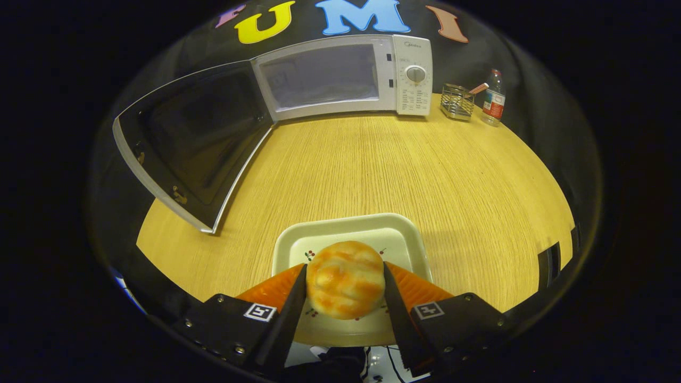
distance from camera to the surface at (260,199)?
25.4cm

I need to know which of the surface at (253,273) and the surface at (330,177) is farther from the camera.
the surface at (330,177)

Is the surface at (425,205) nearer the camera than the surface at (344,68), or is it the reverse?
the surface at (425,205)

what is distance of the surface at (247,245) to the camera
20.5cm

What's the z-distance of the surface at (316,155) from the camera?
29.9cm

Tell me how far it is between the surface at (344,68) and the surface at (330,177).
28.0cm

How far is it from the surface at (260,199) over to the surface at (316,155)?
13.0cm

